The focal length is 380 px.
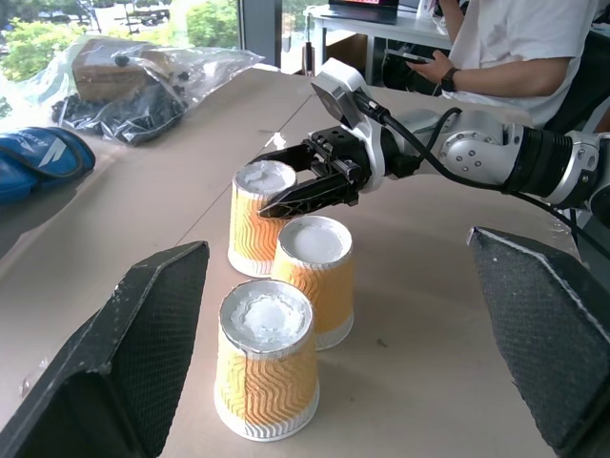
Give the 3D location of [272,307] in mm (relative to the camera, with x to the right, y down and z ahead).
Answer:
(-19, 44, 215)

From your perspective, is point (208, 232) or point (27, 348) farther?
point (208, 232)

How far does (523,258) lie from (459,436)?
21.2 centimetres

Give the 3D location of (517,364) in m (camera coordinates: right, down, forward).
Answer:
(0.047, 0.029, 0.082)

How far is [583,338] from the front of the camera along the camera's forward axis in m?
0.062

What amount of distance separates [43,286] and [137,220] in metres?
0.109

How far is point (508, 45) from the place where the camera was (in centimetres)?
89.5

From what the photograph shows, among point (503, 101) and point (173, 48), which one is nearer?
point (173, 48)

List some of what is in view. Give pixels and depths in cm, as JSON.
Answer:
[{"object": "person", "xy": [515, 48], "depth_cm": 87.8}]

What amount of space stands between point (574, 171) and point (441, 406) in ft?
0.695

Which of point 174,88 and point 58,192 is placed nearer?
point 58,192

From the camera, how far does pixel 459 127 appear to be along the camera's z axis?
12.24 inches

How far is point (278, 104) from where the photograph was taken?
2.146 ft

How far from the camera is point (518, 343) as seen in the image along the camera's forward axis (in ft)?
0.265

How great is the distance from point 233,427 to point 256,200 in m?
0.157

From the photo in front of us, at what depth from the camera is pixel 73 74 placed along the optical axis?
530 mm

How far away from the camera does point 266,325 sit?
0.672ft

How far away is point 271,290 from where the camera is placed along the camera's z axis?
0.729 feet
